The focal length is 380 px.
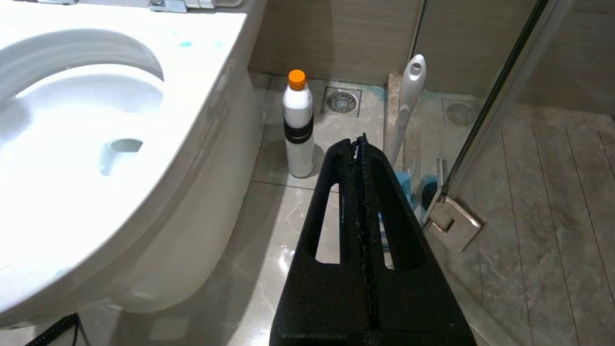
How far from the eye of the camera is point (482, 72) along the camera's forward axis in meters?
0.366

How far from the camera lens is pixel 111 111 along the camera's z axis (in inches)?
24.73

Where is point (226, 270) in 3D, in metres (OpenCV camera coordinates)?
(-0.165, 0.195, 0.761)

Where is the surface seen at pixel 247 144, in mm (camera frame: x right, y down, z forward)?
(-129, -62, 791)

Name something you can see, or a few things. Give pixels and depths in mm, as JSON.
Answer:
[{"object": "metal hinge", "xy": [453, 223], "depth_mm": 469}, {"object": "brush handle", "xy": [409, 100], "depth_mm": 465}, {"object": "orange cap", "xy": [298, 80], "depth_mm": 677}]

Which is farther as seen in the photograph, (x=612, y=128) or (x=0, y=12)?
(x=0, y=12)

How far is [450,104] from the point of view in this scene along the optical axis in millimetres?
470

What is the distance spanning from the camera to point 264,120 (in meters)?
0.957

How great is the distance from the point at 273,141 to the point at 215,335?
458 mm

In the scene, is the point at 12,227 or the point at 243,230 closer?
the point at 12,227

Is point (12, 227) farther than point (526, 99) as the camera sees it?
Yes

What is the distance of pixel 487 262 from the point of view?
18.35 inches

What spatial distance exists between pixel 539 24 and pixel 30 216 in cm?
63.2

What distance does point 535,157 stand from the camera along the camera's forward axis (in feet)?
1.096

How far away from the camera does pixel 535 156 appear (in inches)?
13.15

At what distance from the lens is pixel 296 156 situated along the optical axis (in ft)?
2.647

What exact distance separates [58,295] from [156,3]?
0.412 metres

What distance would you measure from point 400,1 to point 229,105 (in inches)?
19.87
